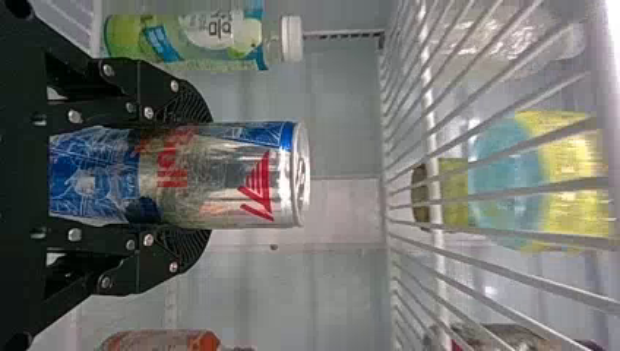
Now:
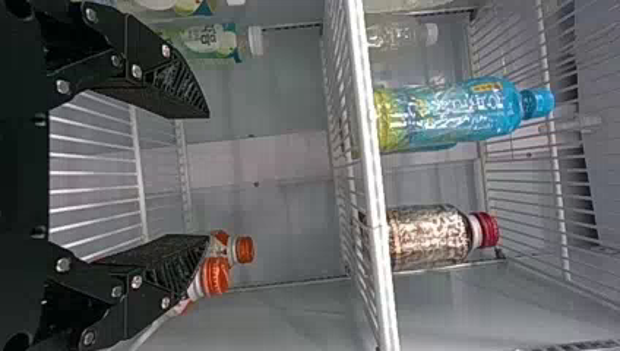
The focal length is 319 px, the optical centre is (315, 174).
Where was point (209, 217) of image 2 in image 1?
[203, 287]
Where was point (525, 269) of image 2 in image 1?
out of view
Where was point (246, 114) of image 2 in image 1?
hidden
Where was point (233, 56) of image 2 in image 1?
[254, 57]
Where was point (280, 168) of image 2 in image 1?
[309, 227]
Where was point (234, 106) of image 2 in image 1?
hidden
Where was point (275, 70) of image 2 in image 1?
[314, 92]
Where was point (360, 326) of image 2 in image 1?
out of view
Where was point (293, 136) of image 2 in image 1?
[331, 183]
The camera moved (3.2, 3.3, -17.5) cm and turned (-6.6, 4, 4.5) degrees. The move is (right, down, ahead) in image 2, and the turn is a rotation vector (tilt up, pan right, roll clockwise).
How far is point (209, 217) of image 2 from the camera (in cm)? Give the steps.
Same point in image 1: (203, 287)
Lens distortion: small
With the camera's turn undone = (203, 287) rotated by (6.6, -4, -4.5) degrees = (190, 259)
Disparity in y = 259 - 217 = 42 px
Pixels from centre = 259 - 174 = 85 px
Depth = (focal length * move down - pixels from centre * move ahead) / disparity = (319 * 3.3 - 85 * (-17.5)) / 42 = (1052.7 - (-1487.5)) / 42 = 2540.2 / 42 = 60.5 cm
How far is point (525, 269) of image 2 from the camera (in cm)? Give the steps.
Same point in image 1: out of view, so can't triangulate
Estimated depth: about 52.9 cm
